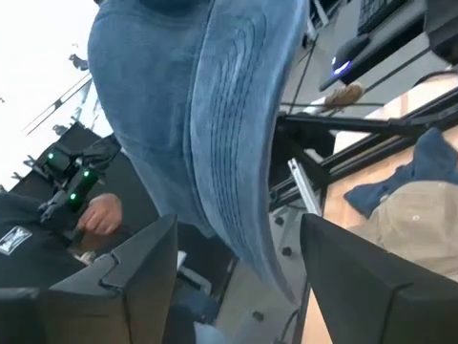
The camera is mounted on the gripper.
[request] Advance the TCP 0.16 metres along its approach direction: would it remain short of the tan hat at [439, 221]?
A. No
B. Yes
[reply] B. Yes
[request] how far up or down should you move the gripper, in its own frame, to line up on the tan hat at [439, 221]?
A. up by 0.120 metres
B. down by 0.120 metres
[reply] B. down by 0.120 metres
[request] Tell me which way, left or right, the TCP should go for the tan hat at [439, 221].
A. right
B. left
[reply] A. right
